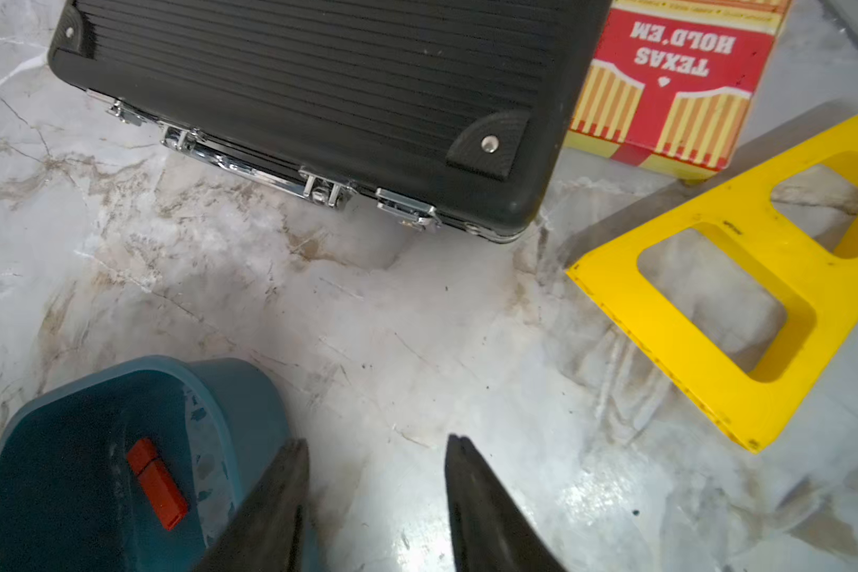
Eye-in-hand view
Query: what depth is the black case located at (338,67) at
Measure in inches. Just the number.
Result: 6.2
Query: Based on the wrist camera, what up or down move of the end effector aligns it with the black case, in inches?
Result: up by 3.4
Query: left or right of the gripper, the black case?
Result: left
